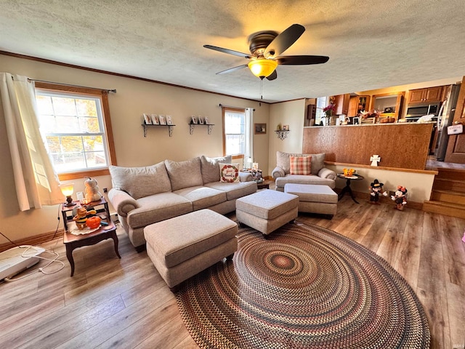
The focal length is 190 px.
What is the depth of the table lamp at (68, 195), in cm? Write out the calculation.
Opposite edges: (67, 183), (67, 205)
Physical size ≈ 26.5 cm
Size in the image = 205 - 183 = 22 px
Depth = focal length × physical size / size in the image = 190 × 26.5 / 22 = 228.9 cm
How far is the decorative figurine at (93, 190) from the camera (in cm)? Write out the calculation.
Opposite edges: (89, 177), (89, 202)
Physical size ≈ 29.8 cm
Size in the image = 202 - 177 = 25 px
Depth = focal length × physical size / size in the image = 190 × 29.8 / 25 = 226.5 cm
